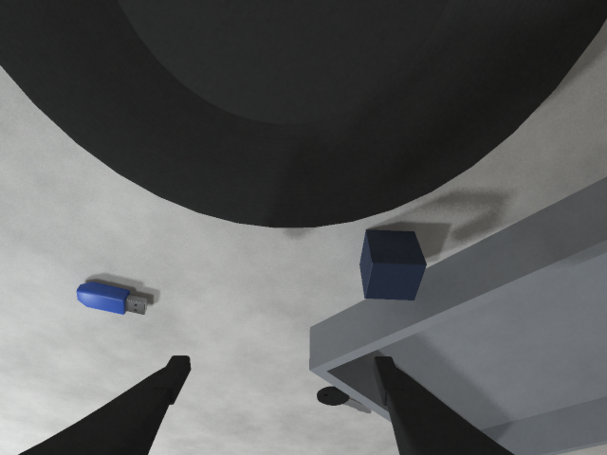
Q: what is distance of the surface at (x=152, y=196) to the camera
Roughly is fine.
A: roughly 17 cm
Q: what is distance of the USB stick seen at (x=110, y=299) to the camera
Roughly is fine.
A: roughly 21 cm
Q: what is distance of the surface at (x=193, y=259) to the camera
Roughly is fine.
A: roughly 20 cm
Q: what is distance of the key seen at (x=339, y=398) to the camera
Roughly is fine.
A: roughly 29 cm
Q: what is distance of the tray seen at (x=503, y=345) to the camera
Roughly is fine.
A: roughly 23 cm
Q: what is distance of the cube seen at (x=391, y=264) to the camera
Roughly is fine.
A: roughly 16 cm
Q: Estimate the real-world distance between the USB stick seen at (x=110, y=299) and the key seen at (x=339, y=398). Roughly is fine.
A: roughly 20 cm
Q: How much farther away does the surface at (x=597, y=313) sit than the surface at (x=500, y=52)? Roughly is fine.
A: roughly 10 cm
